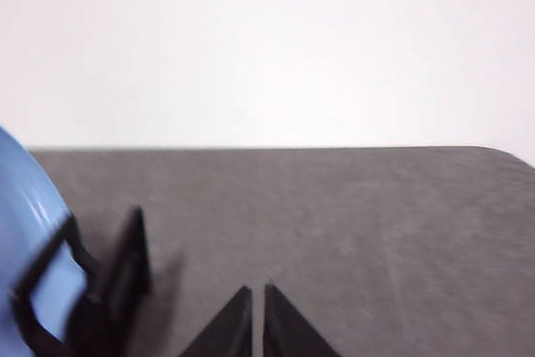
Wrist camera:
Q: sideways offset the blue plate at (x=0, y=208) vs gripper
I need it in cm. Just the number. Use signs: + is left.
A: 20.6
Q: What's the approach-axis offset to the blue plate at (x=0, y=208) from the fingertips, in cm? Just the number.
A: 22.6
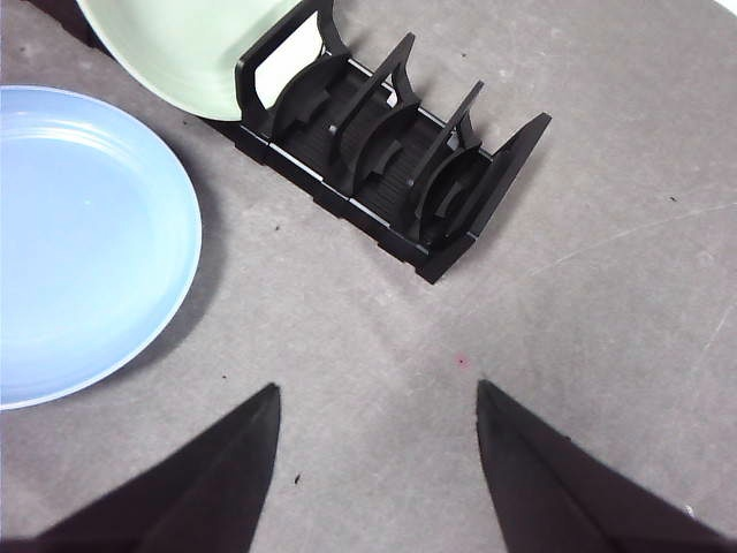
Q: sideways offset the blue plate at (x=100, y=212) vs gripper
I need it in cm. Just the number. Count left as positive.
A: 17.5
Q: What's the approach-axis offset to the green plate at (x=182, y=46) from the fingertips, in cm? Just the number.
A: 26.2
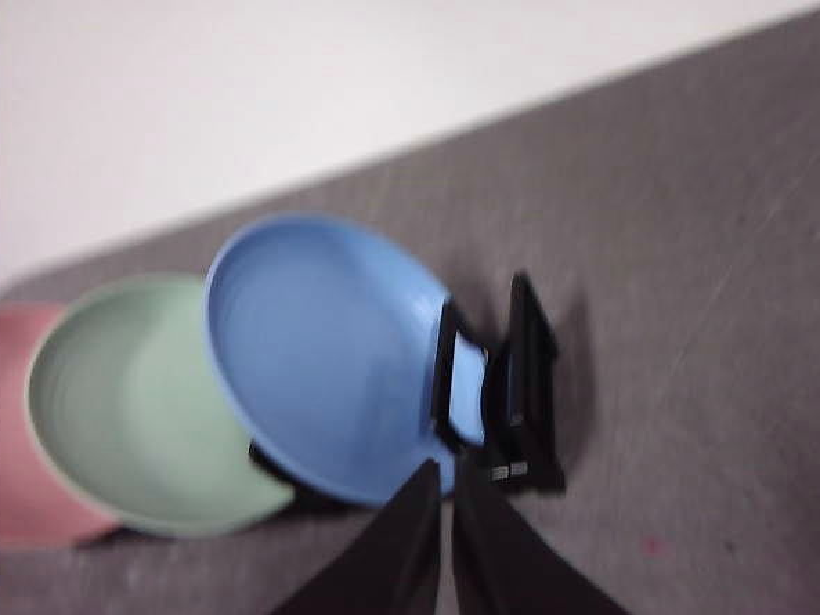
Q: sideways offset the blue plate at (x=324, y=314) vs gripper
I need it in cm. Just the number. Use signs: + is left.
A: 7.8
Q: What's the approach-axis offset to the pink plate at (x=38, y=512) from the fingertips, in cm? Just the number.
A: 26.8
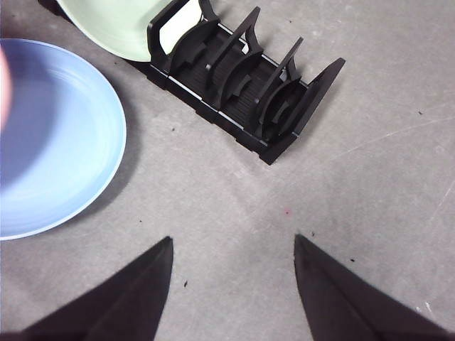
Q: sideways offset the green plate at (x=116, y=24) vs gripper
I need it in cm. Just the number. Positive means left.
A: 12.0
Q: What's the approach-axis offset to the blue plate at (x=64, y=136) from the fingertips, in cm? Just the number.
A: 20.8
